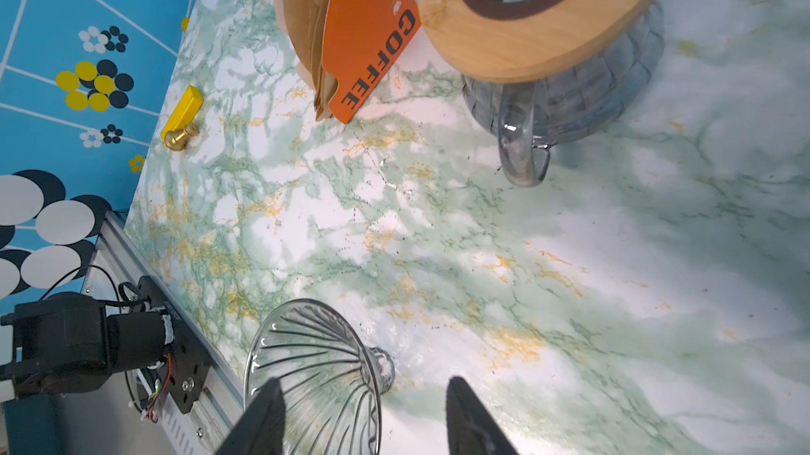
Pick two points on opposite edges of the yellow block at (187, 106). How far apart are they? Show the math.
Actual size: about 6.4 cm
Edges: (175, 129), (198, 89)
Size in the image = sqrt((198 - 175)^2 + (129 - 89)^2) = 46 px
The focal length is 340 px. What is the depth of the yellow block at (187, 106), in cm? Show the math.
Depth = focal length * actual size / size in the image = 340 * 6.4 / 46 = 47.3 cm
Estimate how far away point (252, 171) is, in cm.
39.7
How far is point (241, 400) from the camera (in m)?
0.352
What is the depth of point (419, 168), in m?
0.273
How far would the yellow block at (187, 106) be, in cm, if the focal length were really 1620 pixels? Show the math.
Depth = focal length * actual size / size in the image = 1620 * 6.4 / 46 = 225.4 cm
